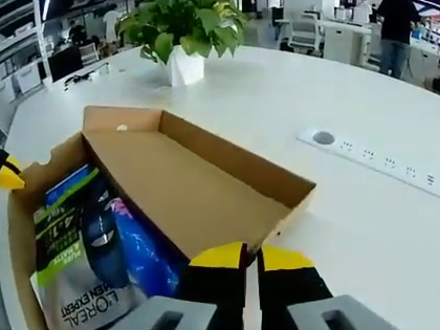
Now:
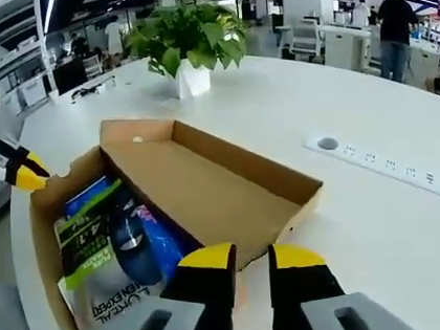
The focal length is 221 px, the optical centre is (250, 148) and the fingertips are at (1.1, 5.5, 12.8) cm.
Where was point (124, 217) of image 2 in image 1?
[97, 210]
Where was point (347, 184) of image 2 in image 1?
[342, 182]
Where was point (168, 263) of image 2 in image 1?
[139, 264]
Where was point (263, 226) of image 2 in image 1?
[249, 229]
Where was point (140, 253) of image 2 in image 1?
[111, 250]
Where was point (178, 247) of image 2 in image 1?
[154, 246]
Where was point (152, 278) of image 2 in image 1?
[121, 281]
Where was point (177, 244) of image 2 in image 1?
[153, 242]
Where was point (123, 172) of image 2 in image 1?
[101, 161]
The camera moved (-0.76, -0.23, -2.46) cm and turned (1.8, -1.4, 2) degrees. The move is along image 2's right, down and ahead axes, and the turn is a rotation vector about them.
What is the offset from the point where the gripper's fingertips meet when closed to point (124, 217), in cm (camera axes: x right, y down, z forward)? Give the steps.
Match in image 1: (97, 210)
Lens distortion: too large to triangulate
Estimated depth ~ 18.9 cm
Right of the camera ~ -12.8 cm
Down from the camera ~ 7.0 cm
From the fingertips = (right, down, depth) - fingertips = (-12.8, 7.0, 18.9) - (1.1, 5.5, 12.8) = (-13.9, 1.5, 6.1) cm
Between the fingers? no
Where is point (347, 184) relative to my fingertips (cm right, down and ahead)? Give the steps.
Match in image 1: (342, 182)
Lens distortion: small
With the camera's turn undone = (342, 182) rotated by (-1.8, 1.4, -2) degrees = (350, 186)
Shift in x = 350 - 347 = 3 px, too small to triangulate
Estimated depth ~ 31.4 cm
Right of the camera ~ 14.9 cm
Down from the camera ~ 5.6 cm
From the fingertips = (right, down, depth) - fingertips = (14.9, 5.6, 31.4) - (1.1, 5.5, 12.8) = (13.8, 0.1, 18.6) cm
Between the fingers? no
